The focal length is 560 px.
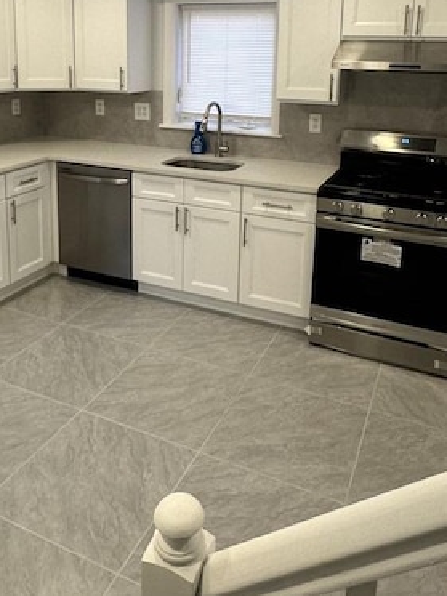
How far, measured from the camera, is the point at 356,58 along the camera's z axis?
2.97 meters

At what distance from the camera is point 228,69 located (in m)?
3.87

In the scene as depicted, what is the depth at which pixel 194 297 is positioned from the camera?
3.90 meters

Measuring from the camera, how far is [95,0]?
3612 millimetres

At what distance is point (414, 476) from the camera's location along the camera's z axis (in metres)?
2.61

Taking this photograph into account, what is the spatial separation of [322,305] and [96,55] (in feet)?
7.68

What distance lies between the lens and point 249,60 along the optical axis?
3.78m

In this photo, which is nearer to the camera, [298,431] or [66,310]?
[298,431]

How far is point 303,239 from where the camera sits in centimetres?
335

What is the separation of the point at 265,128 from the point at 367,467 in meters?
2.28

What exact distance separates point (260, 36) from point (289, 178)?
116cm

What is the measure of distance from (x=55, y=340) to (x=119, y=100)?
1956 mm

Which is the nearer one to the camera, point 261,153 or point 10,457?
point 10,457

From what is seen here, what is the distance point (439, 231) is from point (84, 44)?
2731mm

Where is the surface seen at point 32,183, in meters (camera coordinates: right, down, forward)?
(-1.32, -0.80, 3.76)

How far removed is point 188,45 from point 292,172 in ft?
4.41

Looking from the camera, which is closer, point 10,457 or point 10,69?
point 10,457

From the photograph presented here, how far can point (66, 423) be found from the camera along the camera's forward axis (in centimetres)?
277

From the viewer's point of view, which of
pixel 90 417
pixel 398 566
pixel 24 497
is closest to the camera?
pixel 398 566

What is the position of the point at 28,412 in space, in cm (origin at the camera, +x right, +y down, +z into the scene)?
(-92, 49, 283)

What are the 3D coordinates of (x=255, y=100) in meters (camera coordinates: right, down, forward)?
(0.23, -1.44, 3.86)

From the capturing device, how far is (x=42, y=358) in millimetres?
3251

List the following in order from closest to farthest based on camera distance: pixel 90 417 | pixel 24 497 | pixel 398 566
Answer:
pixel 398 566 < pixel 24 497 < pixel 90 417
